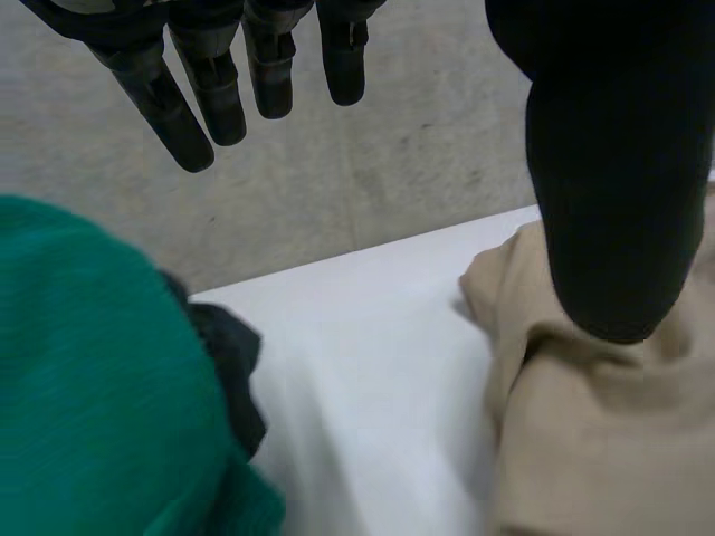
From the camera's point of view, which is nearer: point [74, 109] or point [439, 58]?
a) point [439, 58]
b) point [74, 109]
b
From the camera's point of view, which is nearer: point [60, 118] or point [453, 209]?
a) point [453, 209]
b) point [60, 118]
b
How far are point [74, 109] and point [453, 209] from each other?
a) 55 centimeters
b) 28 centimeters
a
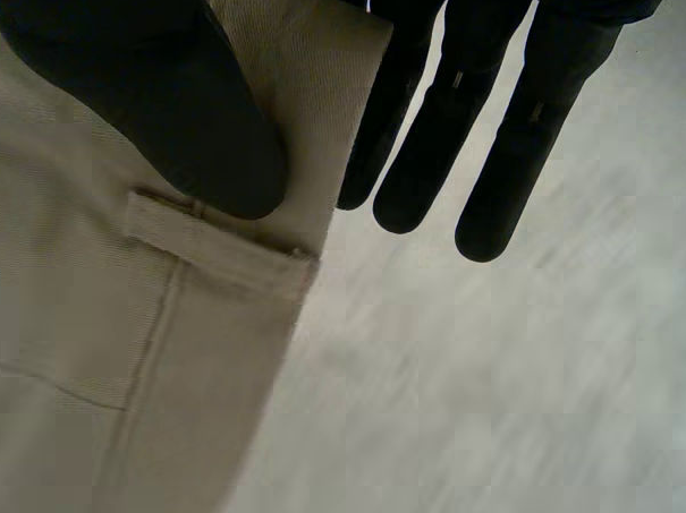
How far are point [501, 220] and point [552, 119] from each other?
a) 3 centimeters
b) 2 centimeters
a
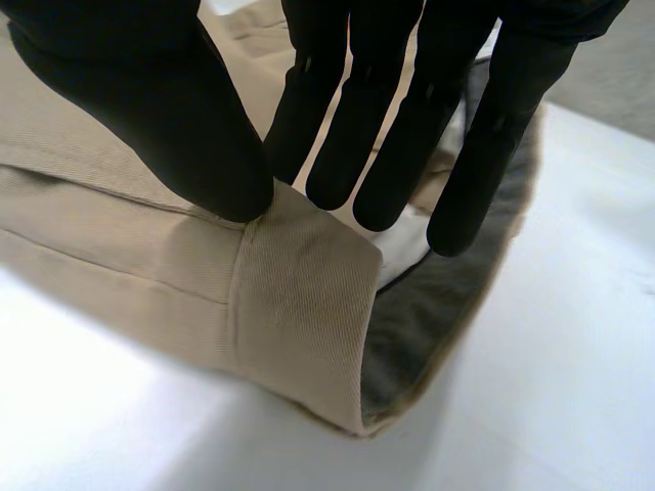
How far are point [539, 345] and point [604, 163] from each other?
a) 19 centimeters
b) 13 centimeters
c) 28 centimeters
d) 41 centimeters
c
